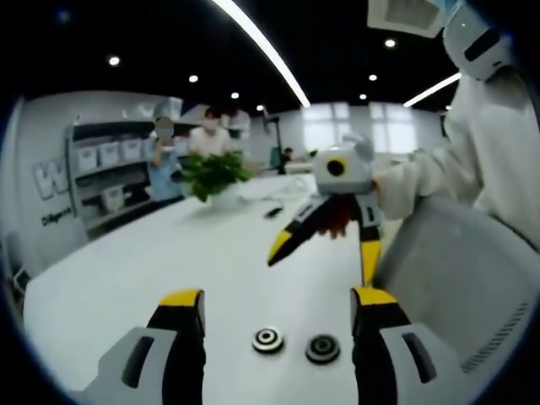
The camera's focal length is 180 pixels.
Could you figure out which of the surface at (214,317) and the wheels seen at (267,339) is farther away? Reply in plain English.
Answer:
The surface at (214,317) is more distant.
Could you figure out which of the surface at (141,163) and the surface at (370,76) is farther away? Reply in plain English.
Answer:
The surface at (370,76) is more distant.
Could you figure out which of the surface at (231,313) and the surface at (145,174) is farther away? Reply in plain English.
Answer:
The surface at (145,174) is more distant.
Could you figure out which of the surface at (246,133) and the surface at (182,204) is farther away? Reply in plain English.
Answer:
The surface at (246,133) is more distant.
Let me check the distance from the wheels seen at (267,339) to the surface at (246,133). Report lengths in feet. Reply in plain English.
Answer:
They're about 16.3 feet apart.
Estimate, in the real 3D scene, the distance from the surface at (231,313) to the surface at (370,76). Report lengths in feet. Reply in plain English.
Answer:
Roughly 13.8 feet in a straight line.
